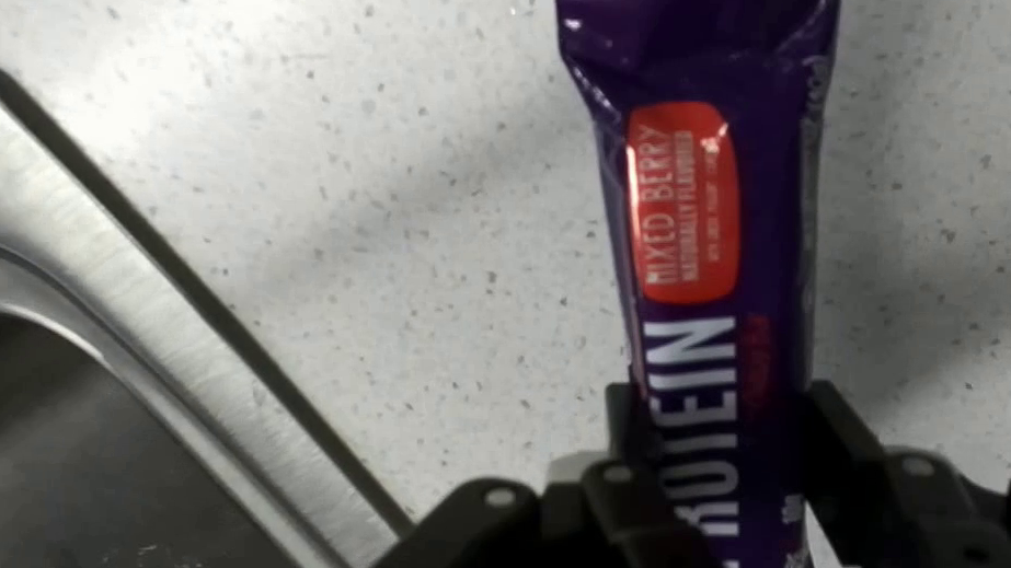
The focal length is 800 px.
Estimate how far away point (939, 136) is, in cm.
20.3
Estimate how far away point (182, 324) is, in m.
0.240
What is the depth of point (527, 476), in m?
0.256
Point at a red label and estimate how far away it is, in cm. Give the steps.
Pixel: (682, 176)
Edges: (679, 101), (689, 304)
Apparent span = √((689 - 679)² + (304 - 101)²) = 203 px
Physical span ≈ 3.4 cm
Depth = focal length · physical span / apparent span = 800 · 3.4 / 203 = 13.4 cm
